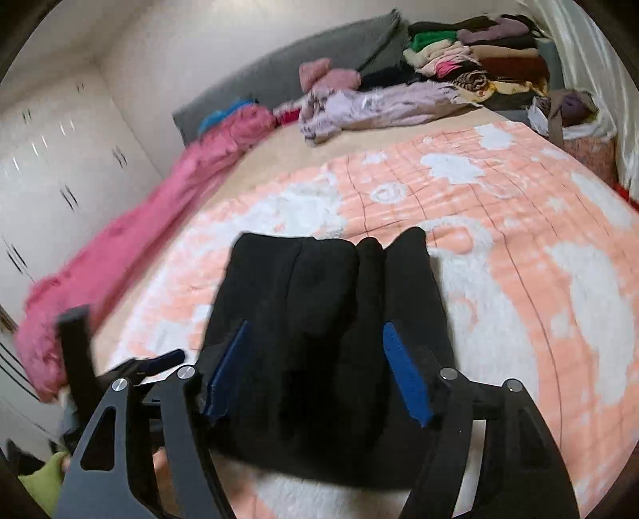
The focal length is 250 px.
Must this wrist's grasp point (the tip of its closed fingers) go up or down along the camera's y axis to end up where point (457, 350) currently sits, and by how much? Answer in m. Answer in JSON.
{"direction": "down", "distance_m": 0.033}

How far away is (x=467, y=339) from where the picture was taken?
0.165 m

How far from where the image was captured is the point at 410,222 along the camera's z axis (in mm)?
291

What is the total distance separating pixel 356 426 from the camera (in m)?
0.134

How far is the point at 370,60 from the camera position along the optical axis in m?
1.305

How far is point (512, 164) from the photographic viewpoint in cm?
28.7

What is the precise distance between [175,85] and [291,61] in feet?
4.116

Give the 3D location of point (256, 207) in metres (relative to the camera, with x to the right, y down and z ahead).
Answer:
(-0.139, -0.125, 0.535)

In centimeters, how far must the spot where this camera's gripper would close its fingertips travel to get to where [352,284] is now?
8.9

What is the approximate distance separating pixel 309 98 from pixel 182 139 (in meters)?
1.897

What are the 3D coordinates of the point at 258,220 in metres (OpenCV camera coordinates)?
(-0.122, -0.085, 0.485)

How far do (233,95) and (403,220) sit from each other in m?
2.066

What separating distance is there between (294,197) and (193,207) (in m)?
0.553

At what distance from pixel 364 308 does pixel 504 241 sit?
0.174 m

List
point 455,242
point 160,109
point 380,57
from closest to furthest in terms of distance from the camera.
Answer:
point 455,242 < point 380,57 < point 160,109

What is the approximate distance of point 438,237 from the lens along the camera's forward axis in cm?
25.5

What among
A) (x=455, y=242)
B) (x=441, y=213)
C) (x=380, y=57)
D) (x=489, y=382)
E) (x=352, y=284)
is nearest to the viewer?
(x=489, y=382)

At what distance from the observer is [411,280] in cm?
19.6

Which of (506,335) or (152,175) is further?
(152,175)

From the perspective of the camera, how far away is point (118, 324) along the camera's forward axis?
469 millimetres

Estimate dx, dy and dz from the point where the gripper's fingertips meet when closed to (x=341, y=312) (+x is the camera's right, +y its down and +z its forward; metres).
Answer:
(0.018, 0.004, 0.064)

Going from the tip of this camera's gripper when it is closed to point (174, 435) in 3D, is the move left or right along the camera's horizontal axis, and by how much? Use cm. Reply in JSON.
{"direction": "left", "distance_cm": 3.9}

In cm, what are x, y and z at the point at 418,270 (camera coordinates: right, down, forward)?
(8.7, 0.7, 20.0)

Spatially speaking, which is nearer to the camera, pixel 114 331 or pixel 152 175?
pixel 114 331

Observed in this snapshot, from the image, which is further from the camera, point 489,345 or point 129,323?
point 129,323

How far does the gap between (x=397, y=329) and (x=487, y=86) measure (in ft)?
5.041

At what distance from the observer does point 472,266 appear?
20.9 centimetres
